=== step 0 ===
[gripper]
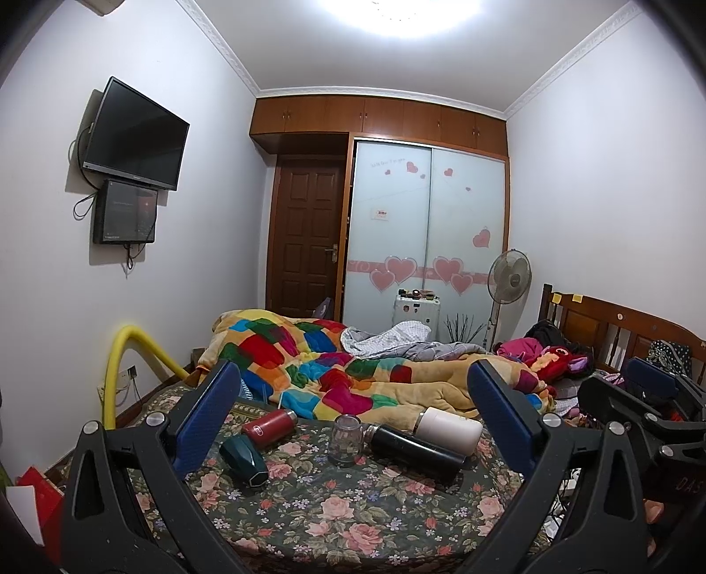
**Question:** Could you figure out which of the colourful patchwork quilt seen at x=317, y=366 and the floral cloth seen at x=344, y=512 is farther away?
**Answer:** the colourful patchwork quilt

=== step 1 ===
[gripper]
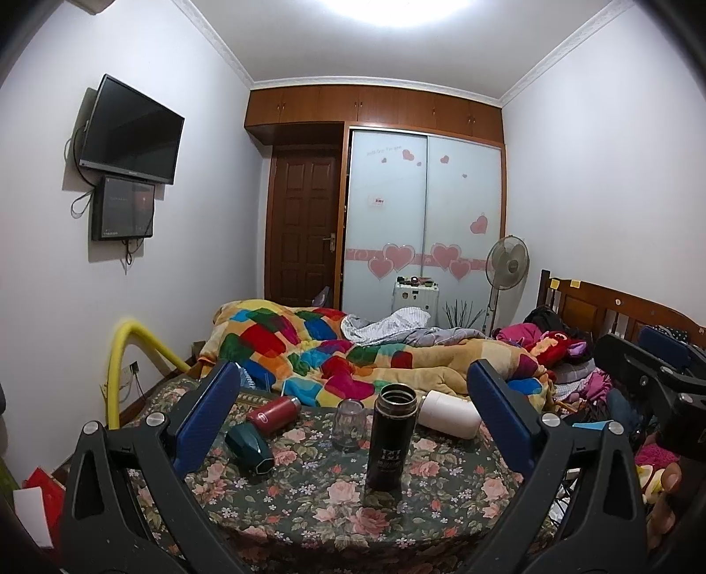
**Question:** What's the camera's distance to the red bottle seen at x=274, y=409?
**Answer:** 0.51 m

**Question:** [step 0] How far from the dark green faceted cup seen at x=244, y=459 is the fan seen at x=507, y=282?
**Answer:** 1.99 m

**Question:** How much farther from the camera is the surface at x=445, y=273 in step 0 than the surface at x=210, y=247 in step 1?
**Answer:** 0.39 m

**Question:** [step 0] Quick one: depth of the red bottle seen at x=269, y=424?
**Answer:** 0.48 m

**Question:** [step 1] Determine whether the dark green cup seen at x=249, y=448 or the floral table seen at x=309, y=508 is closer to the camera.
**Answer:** the floral table

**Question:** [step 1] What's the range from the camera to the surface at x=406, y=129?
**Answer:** 2.16 m

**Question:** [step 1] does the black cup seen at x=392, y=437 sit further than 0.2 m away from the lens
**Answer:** yes

